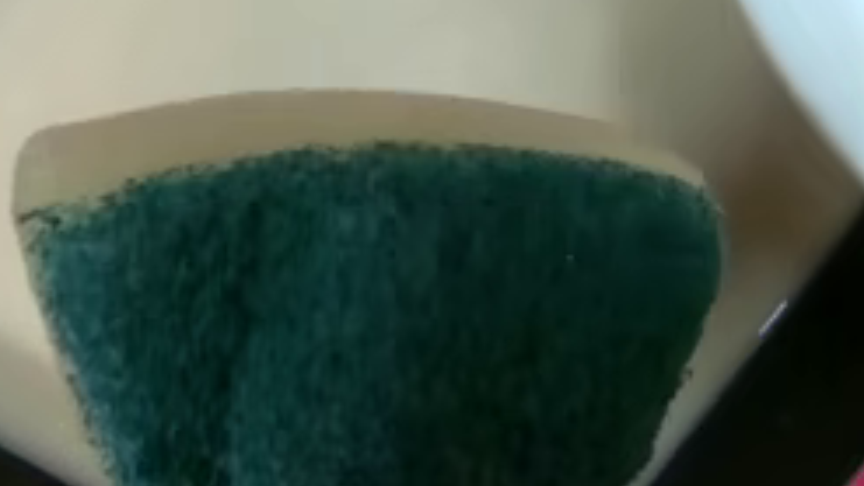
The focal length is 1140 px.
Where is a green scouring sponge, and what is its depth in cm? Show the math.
Pixel: (376, 323)
Edges: (110, 466), (696, 342)
Apparent size = √((696 - 110)² + (466 - 342)²) = 599 px
Real size ≈ 4.8 cm
Distance from the camera = focal length · real size / apparent size = 1140 · 4.8 / 599 = 9.1 cm
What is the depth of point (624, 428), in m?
0.093
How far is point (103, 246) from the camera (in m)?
0.084
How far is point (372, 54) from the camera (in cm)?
20.1
